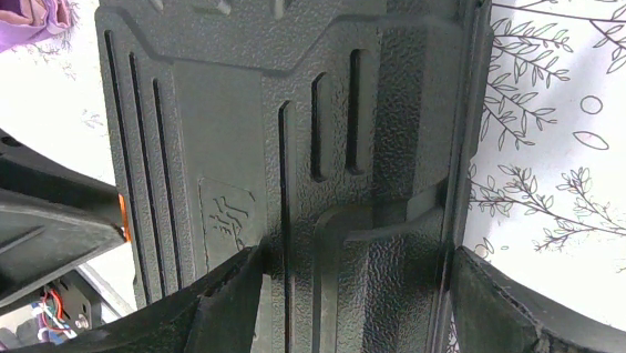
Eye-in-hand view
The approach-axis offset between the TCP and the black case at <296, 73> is 16 millimetres.
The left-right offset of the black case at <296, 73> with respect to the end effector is 16 millimetres left.
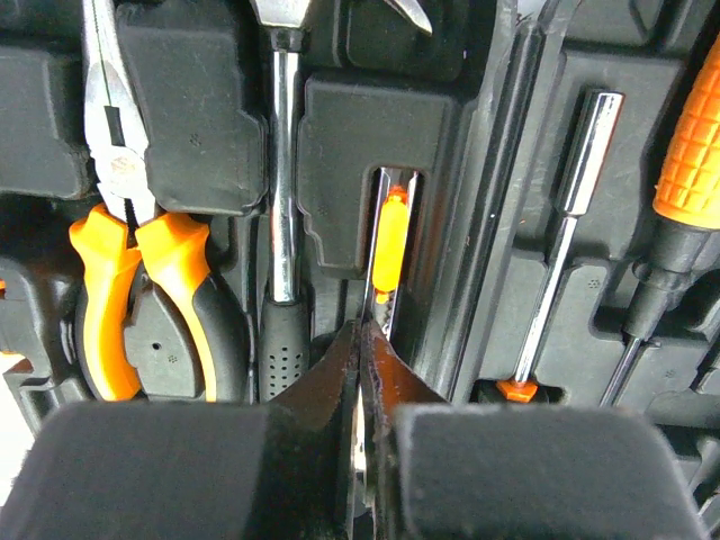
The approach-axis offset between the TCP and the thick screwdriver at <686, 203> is 13 millimetres.
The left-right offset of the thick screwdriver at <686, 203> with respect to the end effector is 91 millimetres right.
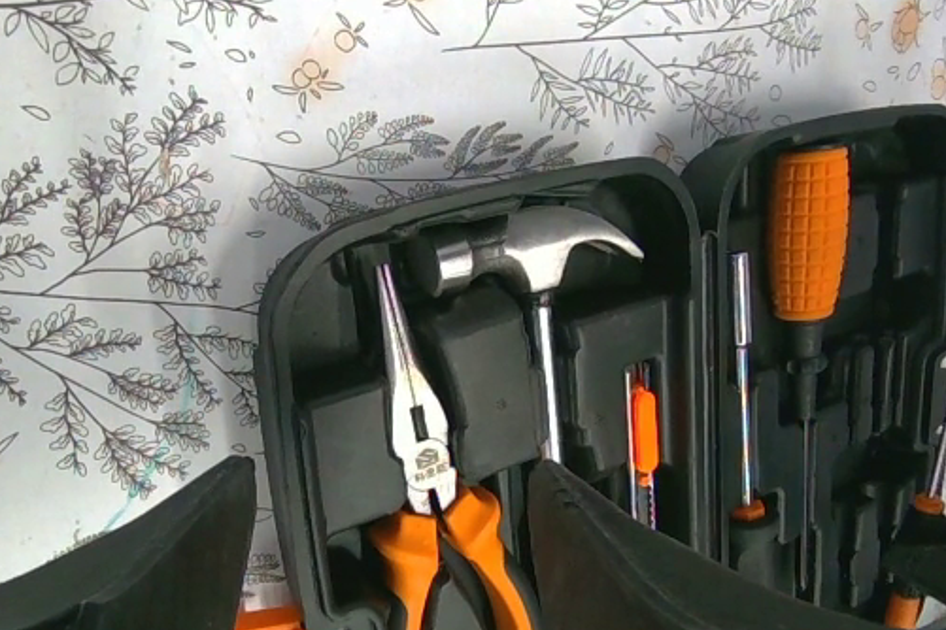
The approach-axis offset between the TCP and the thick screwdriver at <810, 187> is 134 millimetres.
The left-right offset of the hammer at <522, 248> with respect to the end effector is 37 millimetres right.
